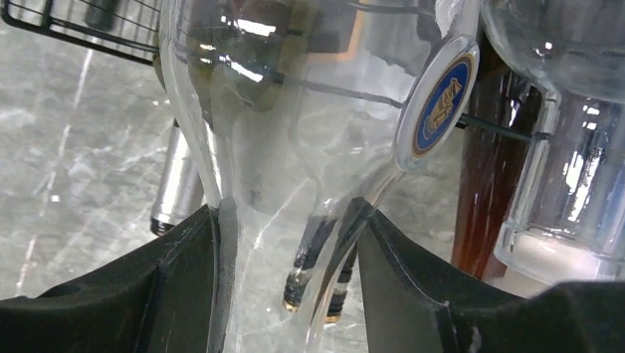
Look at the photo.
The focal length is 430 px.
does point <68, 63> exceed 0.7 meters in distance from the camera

No

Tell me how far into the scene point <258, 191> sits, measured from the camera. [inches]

Approximately 4 inches

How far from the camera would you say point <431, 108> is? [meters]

Approximately 0.11 meters

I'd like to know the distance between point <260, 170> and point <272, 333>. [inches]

Approximately 2 inches

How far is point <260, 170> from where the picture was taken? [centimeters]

Approximately 11 centimeters

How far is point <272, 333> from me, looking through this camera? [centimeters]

Approximately 12 centimeters

